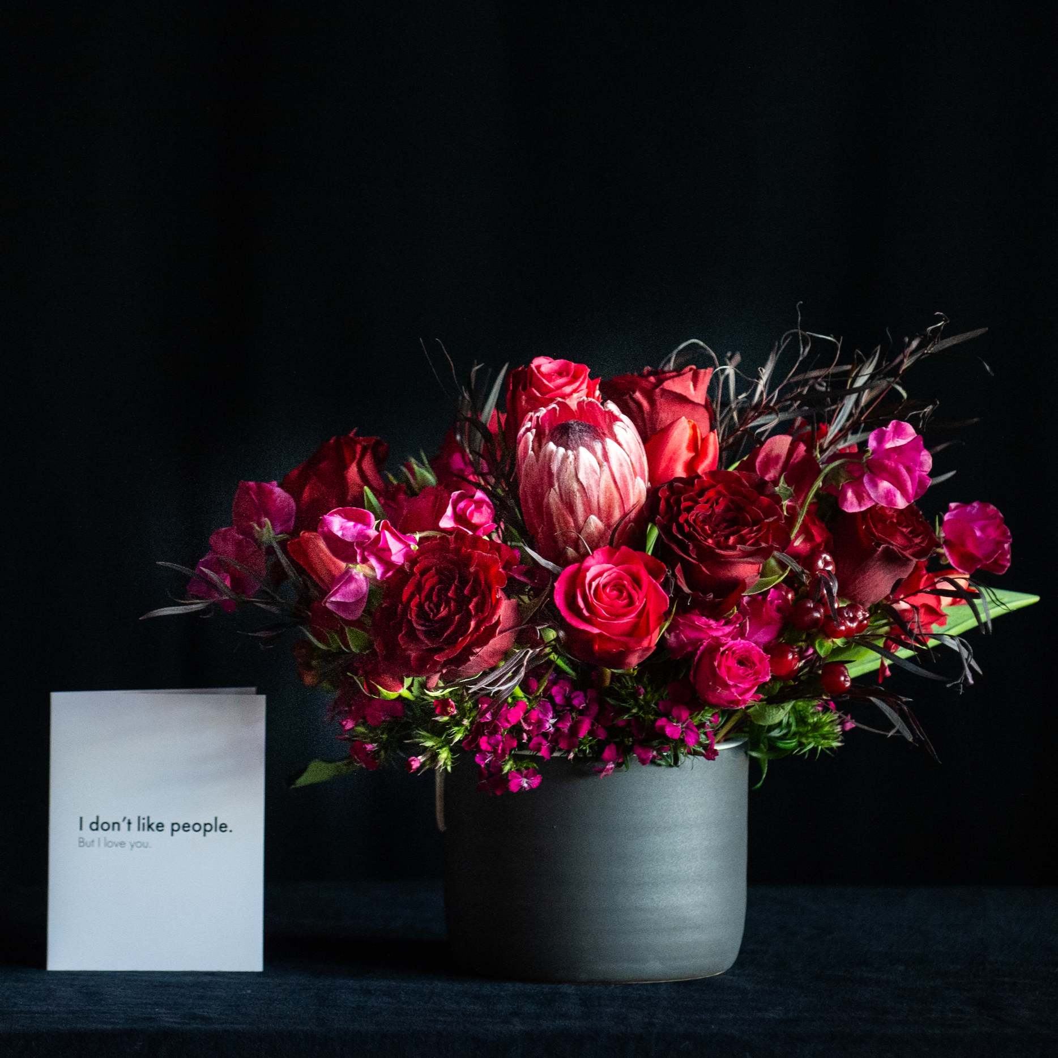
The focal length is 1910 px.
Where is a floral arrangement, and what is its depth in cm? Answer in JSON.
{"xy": [622, 567], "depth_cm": 87.7}
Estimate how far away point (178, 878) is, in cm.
99.1
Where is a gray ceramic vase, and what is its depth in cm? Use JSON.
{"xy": [599, 871], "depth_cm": 95.2}
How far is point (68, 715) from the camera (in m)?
1.000
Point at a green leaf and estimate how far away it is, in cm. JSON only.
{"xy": [952, 628], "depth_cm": 103.1}
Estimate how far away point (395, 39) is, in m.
1.340
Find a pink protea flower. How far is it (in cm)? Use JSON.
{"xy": [579, 478], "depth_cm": 88.5}
